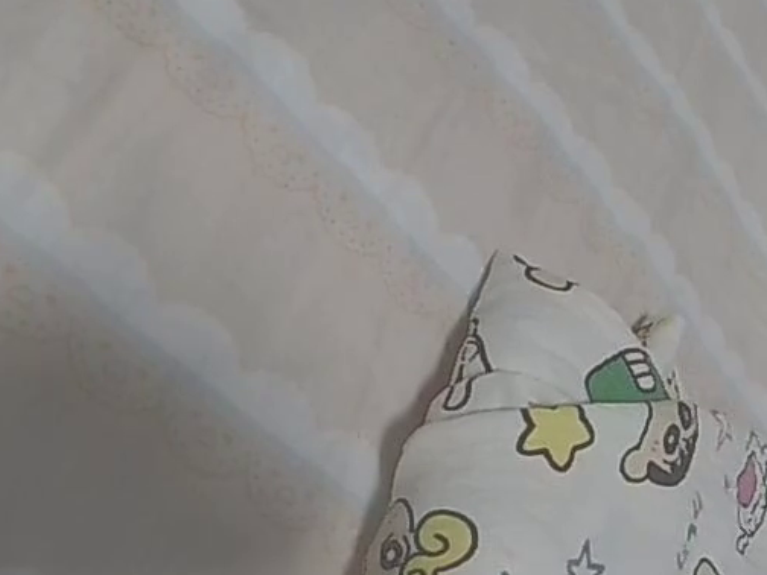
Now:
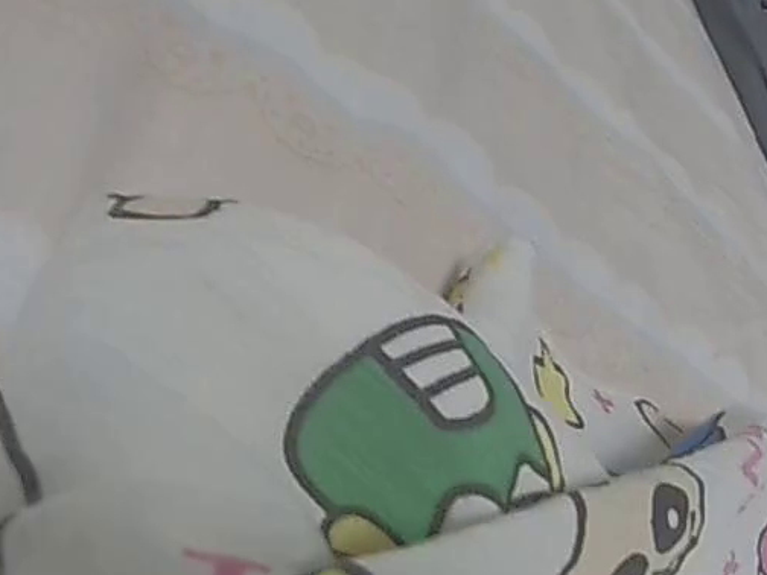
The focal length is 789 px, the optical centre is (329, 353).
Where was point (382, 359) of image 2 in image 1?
[623, 359]
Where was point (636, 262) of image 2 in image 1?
[741, 337]
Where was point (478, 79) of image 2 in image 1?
[685, 207]
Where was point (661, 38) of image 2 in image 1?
out of view
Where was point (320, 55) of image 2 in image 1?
[610, 186]
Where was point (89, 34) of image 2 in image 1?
[518, 164]
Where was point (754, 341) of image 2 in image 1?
out of view
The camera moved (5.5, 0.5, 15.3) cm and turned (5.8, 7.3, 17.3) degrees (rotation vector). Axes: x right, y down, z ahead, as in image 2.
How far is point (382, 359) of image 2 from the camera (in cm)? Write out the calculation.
Same point in image 1: (623, 359)
Lens distortion: too large to triangulate
Depth by eye ≈ 8.8 cm
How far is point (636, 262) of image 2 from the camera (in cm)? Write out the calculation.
Same point in image 1: (741, 337)
Lens distortion: too large to triangulate
Depth by eye ≈ 23.6 cm
